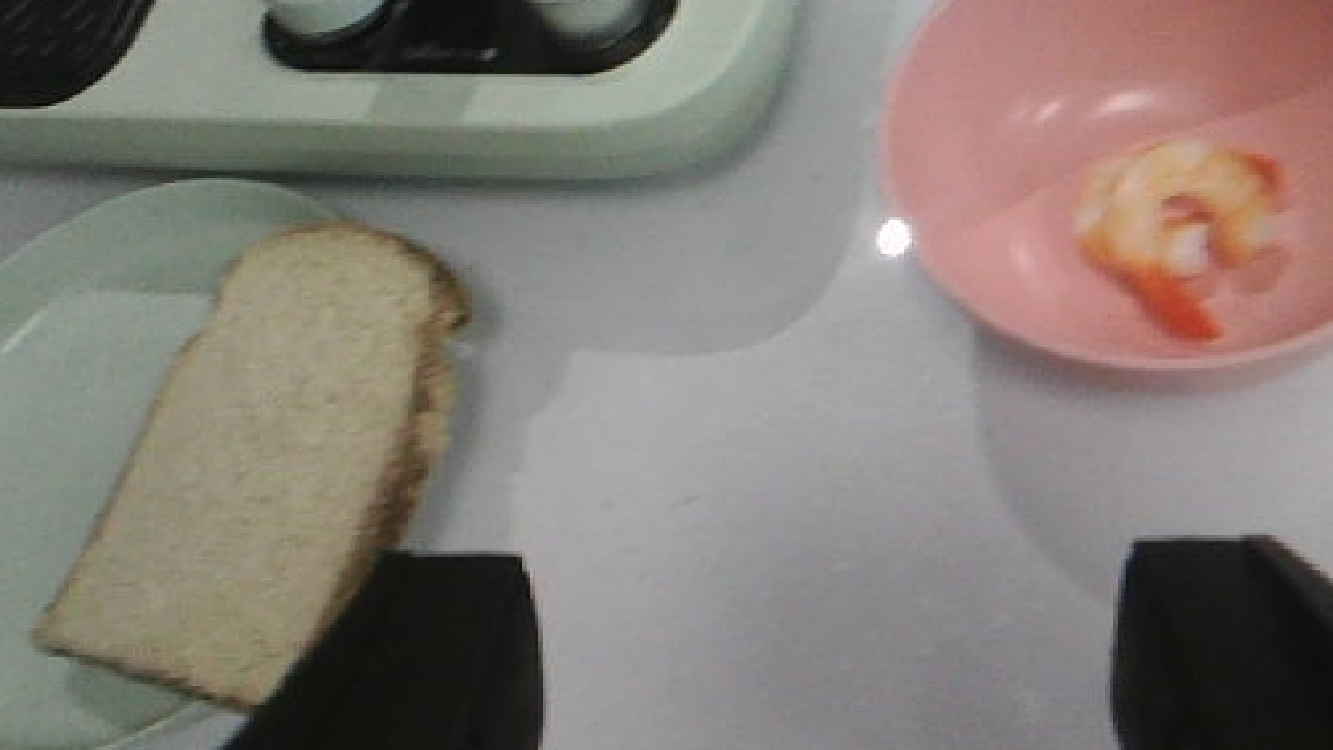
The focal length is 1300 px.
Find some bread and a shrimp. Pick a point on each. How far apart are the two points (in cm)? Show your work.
Bread: at (290, 443), depth ≈ 35.3 cm
Shrimp: at (1172, 210), depth ≈ 34.0 cm
Difference in the image plane ≈ 24.2 cm
Depth difference = 35.3 − 34.0 = 1.3 cm
Total distance = √(difference in the image plane² + depth difference²) = √(24.2² + 1.3²) = 24.2 cm
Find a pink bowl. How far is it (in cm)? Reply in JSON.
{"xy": [1109, 38], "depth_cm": 35.0}
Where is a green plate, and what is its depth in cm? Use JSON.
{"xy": [78, 324], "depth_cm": 42.9}
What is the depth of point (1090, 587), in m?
0.313
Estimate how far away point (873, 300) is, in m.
0.367
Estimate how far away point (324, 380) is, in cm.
36.1
